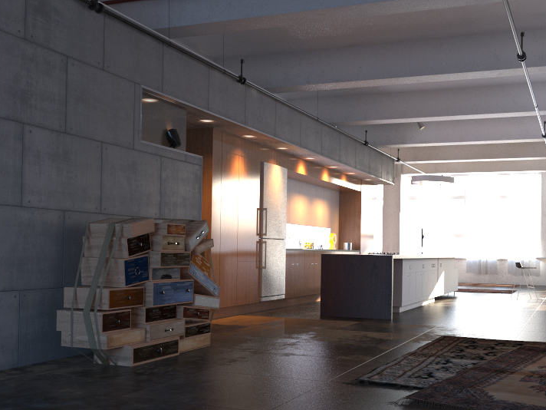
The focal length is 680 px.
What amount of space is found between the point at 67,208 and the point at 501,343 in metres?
4.74

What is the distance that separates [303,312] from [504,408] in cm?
684

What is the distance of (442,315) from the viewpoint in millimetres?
10774

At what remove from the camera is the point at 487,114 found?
11935mm

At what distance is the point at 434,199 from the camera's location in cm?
2346

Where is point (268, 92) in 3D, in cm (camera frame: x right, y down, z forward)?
(-7, -162, 999)

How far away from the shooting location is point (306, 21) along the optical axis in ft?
24.3

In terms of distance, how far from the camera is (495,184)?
22763 mm

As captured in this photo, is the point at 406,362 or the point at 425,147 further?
the point at 425,147

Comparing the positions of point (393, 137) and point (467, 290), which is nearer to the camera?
point (393, 137)

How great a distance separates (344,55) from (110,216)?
4.70m

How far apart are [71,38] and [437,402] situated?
14.9ft

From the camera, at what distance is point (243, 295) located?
10.5 m

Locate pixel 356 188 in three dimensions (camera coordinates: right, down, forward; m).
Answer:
(1.93, -0.38, 15.73)

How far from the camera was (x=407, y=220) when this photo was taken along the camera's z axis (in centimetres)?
2394

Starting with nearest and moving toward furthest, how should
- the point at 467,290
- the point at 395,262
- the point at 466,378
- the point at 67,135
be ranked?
1. the point at 466,378
2. the point at 67,135
3. the point at 395,262
4. the point at 467,290

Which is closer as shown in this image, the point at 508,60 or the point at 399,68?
the point at 508,60

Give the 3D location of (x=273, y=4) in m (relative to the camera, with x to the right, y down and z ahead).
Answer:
(0.01, -2.09, 7.27)

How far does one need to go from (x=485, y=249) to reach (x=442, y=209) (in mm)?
2012

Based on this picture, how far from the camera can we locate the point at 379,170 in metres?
15.7

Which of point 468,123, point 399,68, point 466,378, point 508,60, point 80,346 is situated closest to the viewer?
point 466,378

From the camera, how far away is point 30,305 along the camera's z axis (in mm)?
5862

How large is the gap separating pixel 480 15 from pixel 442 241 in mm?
15468
